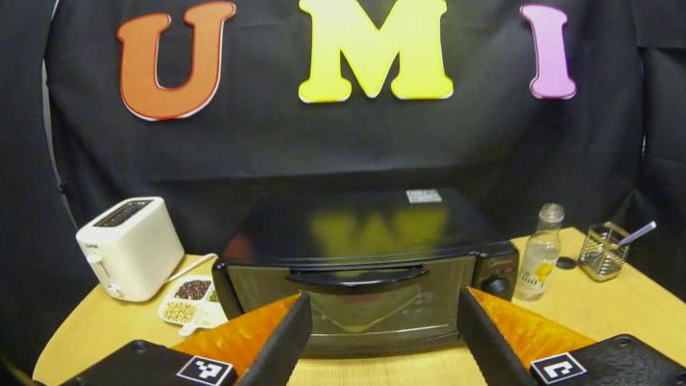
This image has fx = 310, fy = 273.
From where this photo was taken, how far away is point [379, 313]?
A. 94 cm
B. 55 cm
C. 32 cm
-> C
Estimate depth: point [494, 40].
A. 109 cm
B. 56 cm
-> B
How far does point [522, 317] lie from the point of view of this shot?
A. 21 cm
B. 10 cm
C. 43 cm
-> B
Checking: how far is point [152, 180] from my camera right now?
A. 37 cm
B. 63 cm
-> B
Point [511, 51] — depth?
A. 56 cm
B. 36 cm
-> A
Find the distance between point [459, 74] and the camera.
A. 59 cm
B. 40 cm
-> A
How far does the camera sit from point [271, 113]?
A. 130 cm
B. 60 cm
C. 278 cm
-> B
